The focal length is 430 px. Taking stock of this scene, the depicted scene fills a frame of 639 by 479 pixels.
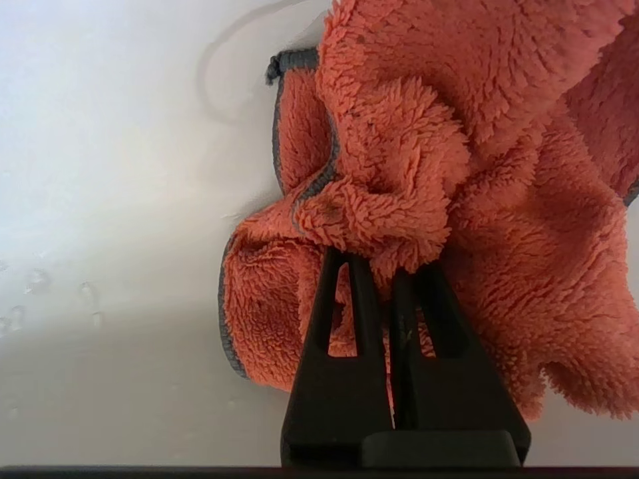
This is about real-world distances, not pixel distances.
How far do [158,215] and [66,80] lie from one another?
50mm

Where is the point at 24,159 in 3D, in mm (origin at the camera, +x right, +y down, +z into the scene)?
(-99, -27, 149)

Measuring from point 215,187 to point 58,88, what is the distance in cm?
5.6

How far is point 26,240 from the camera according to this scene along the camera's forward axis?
16.1 centimetres

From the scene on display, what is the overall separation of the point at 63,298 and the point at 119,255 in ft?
0.096

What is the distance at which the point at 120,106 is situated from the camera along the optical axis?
14.1cm

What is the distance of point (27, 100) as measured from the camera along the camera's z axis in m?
0.141

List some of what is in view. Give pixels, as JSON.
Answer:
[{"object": "fuzzy orange-red towel", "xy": [508, 219]}]

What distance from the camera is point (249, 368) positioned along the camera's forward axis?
5.90 inches

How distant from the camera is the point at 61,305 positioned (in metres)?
0.170

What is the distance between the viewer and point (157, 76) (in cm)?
13.6

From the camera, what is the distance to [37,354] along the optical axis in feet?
0.553

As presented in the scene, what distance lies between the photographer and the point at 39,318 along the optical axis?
0.169 m

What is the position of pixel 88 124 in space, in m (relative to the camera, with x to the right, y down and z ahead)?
(-0.075, -0.037, 0.144)

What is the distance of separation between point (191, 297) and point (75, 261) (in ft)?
0.144
